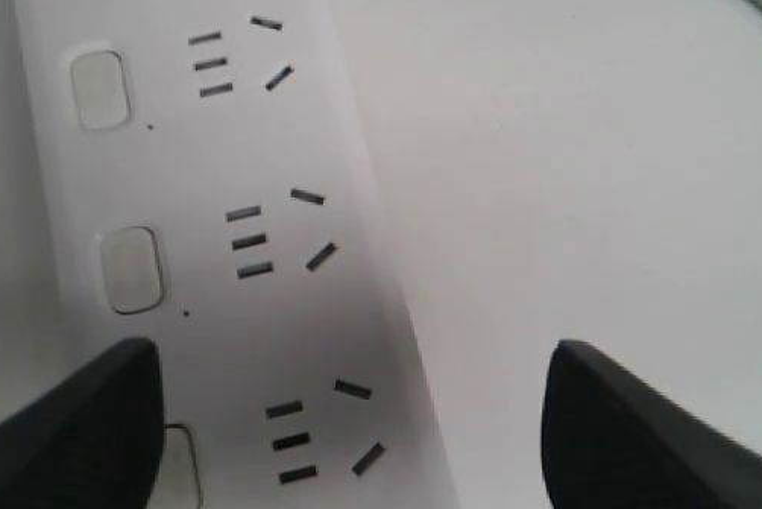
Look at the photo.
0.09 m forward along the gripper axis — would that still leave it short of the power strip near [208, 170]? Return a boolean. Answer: false
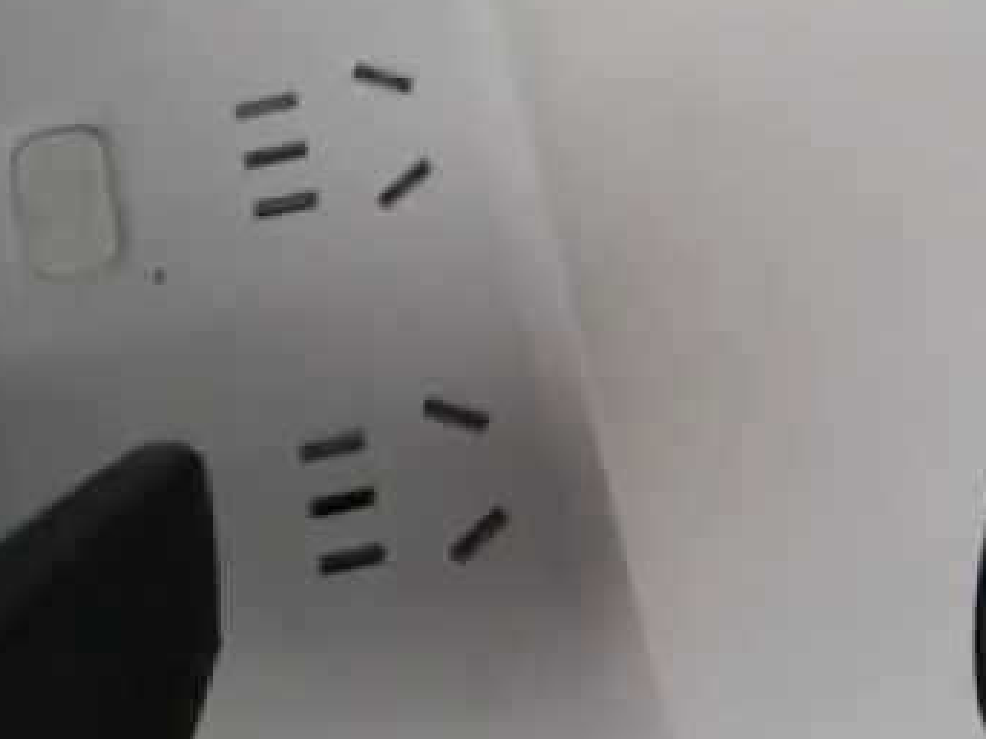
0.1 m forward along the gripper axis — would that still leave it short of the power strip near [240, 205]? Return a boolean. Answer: false
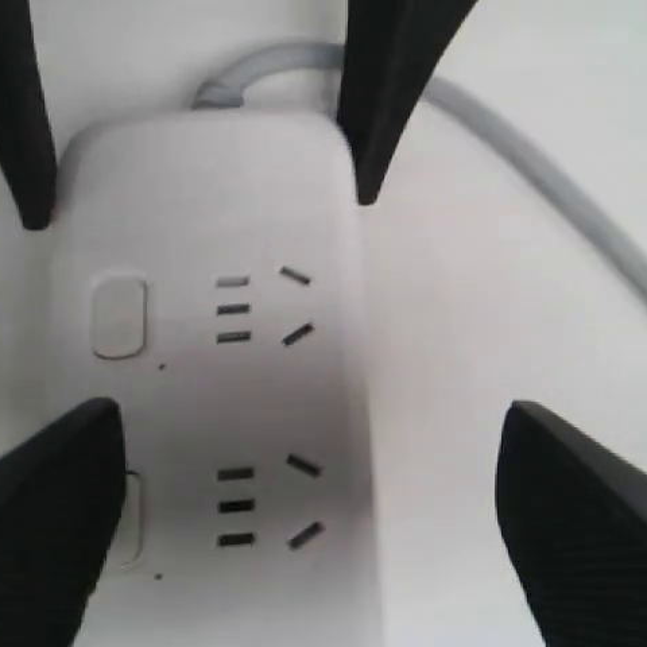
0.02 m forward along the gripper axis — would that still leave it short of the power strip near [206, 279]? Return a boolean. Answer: true
